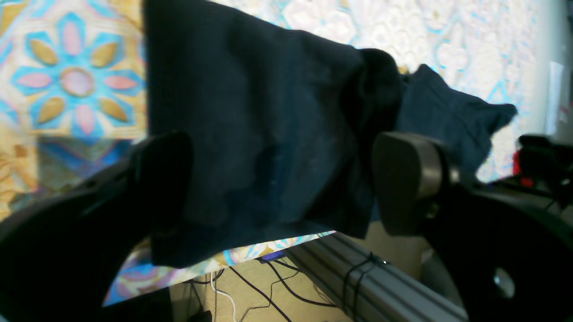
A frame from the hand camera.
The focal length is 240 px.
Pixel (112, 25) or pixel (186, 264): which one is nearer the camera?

pixel (112, 25)

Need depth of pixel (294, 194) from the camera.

188mm

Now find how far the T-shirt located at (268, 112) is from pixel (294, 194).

65mm

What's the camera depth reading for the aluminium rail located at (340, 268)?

308mm

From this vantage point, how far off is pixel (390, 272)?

295mm

